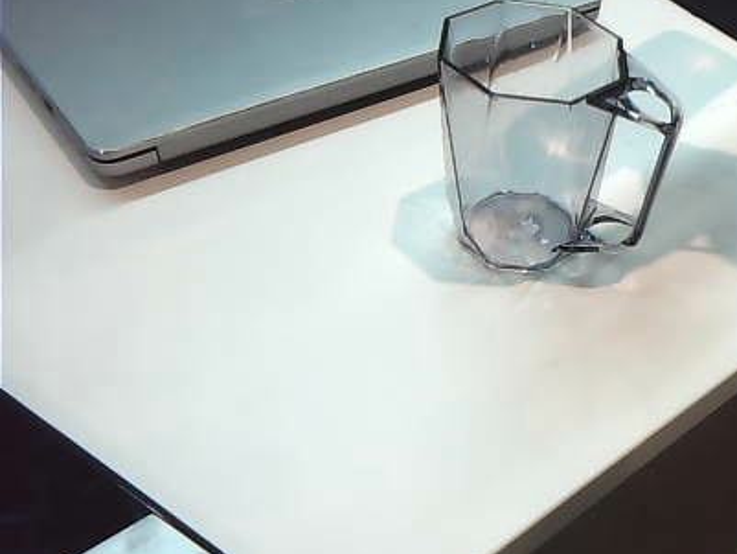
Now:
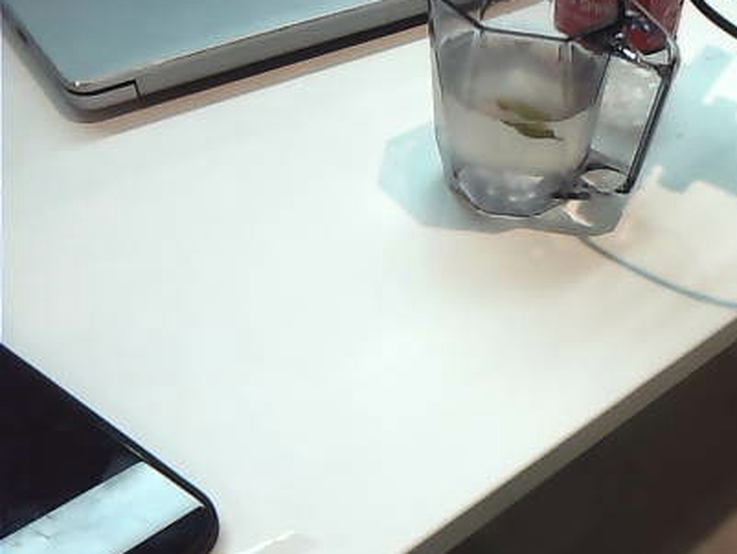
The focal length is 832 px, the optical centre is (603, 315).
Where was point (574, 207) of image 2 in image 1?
[583, 259]
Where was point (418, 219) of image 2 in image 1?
[430, 276]
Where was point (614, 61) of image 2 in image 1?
[618, 120]
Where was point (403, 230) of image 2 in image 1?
[416, 286]
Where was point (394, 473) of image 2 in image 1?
[410, 528]
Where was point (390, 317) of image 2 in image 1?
[405, 372]
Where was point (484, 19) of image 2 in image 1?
[493, 79]
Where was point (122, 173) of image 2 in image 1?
[144, 237]
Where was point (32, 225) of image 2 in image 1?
[57, 290]
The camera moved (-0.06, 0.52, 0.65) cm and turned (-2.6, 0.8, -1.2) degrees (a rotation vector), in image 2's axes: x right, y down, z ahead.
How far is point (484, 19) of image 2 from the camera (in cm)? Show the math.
Match in image 1: (493, 79)
Lens distortion: small
With the camera's turn undone = (493, 79) rotated by (2.6, -0.8, 1.2) degrees = (485, 35)
Shift in y = 35 - 19 = 16 px
Pixels from centre = 35 - 315 = -280 px
Depth = (focal length × move down - pixels from centre × move ahead) / shift = (832 × 0.52 - (-280) × 0.65) / 16 = (432.64 - (-182)) / 16 = 614.64 / 16 = 38.4 cm
